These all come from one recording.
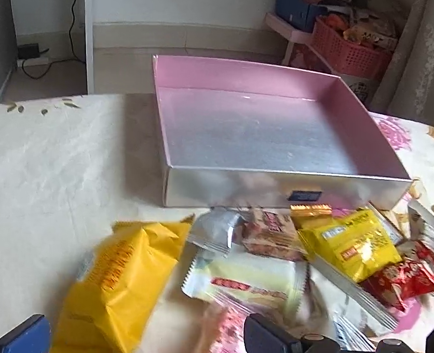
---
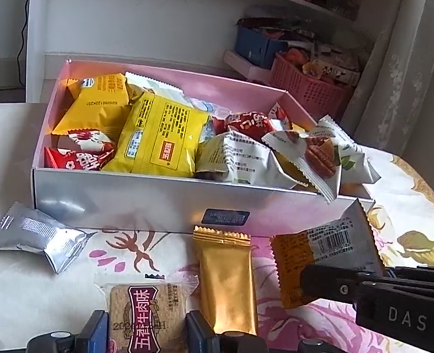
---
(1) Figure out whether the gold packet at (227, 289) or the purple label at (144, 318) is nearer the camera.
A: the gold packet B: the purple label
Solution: B
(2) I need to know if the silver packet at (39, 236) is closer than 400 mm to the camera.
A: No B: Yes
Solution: B
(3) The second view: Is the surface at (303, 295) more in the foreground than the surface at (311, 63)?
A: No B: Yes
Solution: B
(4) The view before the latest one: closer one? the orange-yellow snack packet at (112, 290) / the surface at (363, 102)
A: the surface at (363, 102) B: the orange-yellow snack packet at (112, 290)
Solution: B
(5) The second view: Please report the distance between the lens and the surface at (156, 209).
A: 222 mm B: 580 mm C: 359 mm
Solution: A
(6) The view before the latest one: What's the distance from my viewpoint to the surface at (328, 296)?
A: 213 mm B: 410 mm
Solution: A
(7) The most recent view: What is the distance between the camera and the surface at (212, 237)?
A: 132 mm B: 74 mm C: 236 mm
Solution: C
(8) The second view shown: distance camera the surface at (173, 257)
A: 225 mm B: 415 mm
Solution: A
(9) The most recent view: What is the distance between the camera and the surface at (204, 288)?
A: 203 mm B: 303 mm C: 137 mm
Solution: A
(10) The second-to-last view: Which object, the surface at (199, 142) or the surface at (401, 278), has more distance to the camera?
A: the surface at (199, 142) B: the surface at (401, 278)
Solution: A
